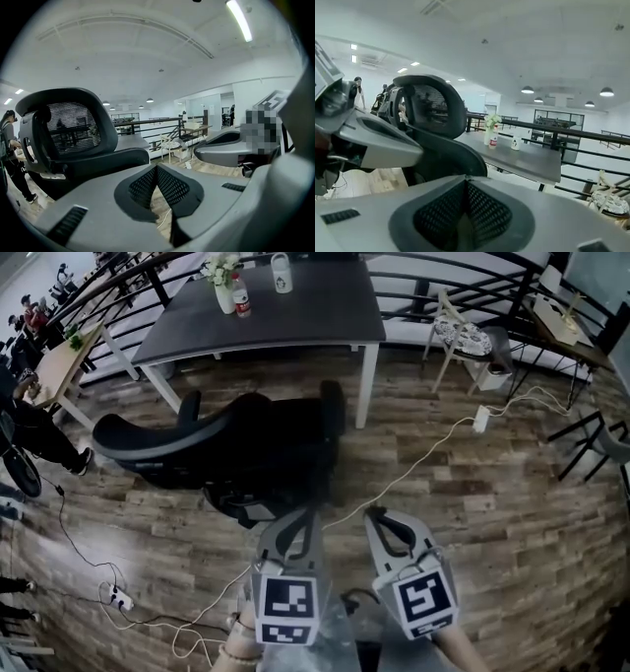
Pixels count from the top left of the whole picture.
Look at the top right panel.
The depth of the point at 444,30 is 2.60 m.
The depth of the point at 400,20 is 1.78 m.
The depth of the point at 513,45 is 3.18 m.
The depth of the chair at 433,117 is 0.32 m.
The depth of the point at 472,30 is 2.80 m.
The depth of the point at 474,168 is 0.24 m.
